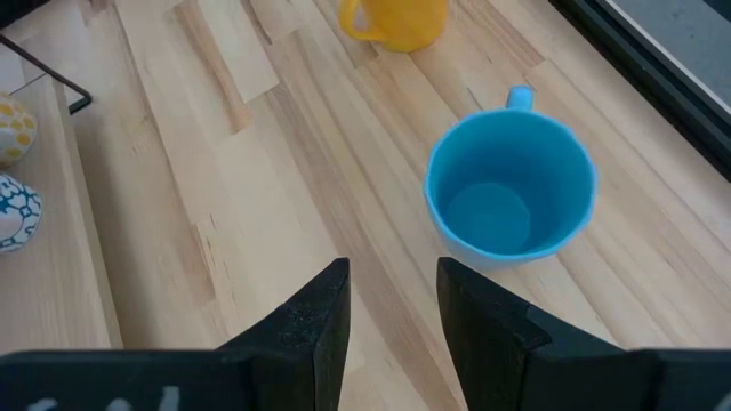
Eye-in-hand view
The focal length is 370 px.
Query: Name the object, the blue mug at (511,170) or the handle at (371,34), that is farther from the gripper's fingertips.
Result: the handle
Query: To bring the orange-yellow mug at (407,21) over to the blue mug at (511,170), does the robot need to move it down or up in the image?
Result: down
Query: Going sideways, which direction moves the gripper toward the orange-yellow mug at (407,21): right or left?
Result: right
